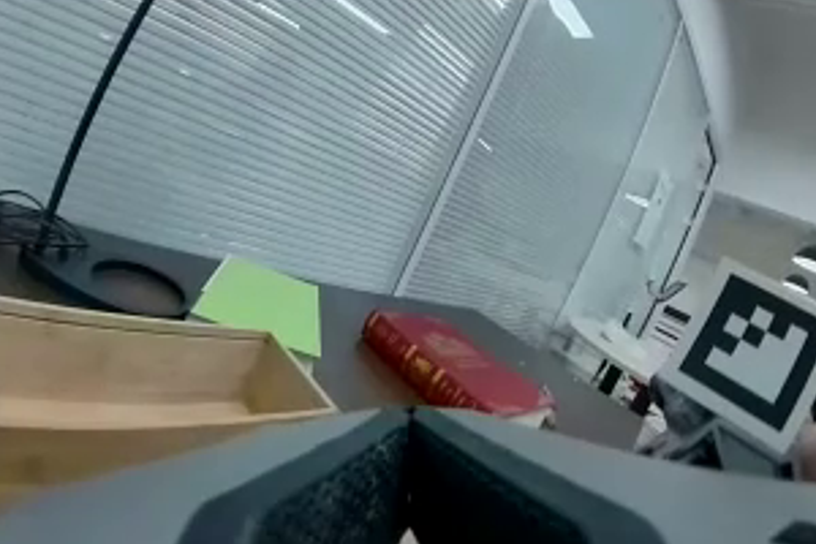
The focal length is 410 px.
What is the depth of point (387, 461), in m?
0.092
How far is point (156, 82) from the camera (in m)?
0.617
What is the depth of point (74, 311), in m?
0.235
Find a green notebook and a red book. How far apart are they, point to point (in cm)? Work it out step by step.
Green notebook: at (248, 295), depth ≈ 52.8 cm
Red book: at (428, 352), depth ≈ 56.3 cm
Offset in the image plane ≈ 25.9 cm
Depth offset = 56.3 − 52.8 = 3.5 cm
Distance = √(offset in the image plane² + depth offset²) = √(25.9² + 3.5²) = 26.1 cm
